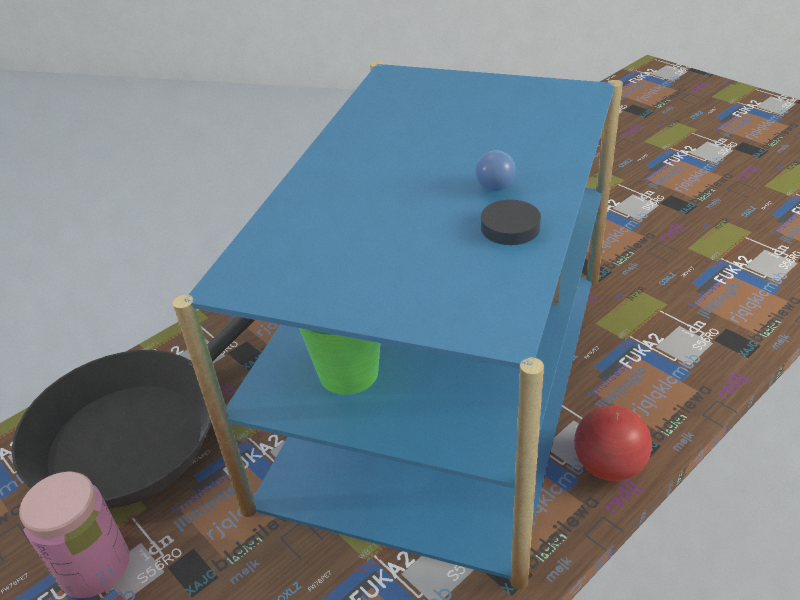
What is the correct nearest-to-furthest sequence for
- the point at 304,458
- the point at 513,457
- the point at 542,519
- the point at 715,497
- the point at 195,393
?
the point at 513,457 → the point at 542,519 → the point at 304,458 → the point at 195,393 → the point at 715,497

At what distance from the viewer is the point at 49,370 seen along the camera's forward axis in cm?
228.0

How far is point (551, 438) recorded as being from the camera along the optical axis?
37.06 inches

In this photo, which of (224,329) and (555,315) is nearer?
(555,315)

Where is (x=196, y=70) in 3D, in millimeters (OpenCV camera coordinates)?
(-943, -1063, 3690)

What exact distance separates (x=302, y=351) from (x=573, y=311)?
428 millimetres

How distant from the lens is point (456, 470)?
0.728 meters

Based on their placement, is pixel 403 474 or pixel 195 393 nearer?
pixel 403 474

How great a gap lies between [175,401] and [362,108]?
44.3 centimetres

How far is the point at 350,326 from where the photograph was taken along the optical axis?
0.659 meters

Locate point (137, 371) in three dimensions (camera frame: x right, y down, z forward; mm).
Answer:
(-347, 94, 1051)

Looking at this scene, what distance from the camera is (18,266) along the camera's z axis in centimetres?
268.0

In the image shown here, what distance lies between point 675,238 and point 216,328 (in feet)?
2.323

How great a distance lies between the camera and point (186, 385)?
3.389 feet

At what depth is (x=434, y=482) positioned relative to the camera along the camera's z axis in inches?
35.59

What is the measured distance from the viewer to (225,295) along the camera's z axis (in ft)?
2.301

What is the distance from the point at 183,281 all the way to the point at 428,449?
1958mm
